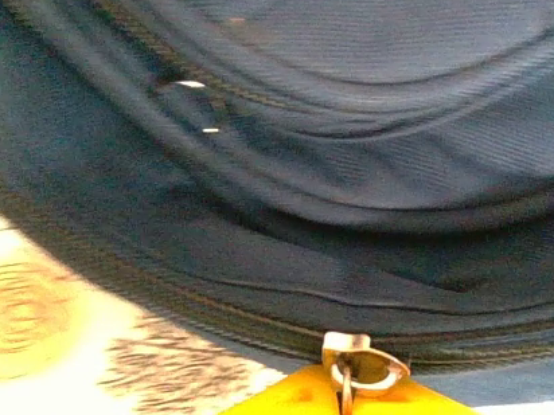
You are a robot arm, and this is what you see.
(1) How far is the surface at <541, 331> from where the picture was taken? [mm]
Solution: 78 mm.
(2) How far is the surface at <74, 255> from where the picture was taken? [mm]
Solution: 111 mm.
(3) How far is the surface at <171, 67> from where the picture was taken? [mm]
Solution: 103 mm.
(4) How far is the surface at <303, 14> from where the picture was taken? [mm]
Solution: 95 mm.
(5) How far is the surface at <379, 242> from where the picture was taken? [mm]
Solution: 102 mm.
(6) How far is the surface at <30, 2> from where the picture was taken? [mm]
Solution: 109 mm.
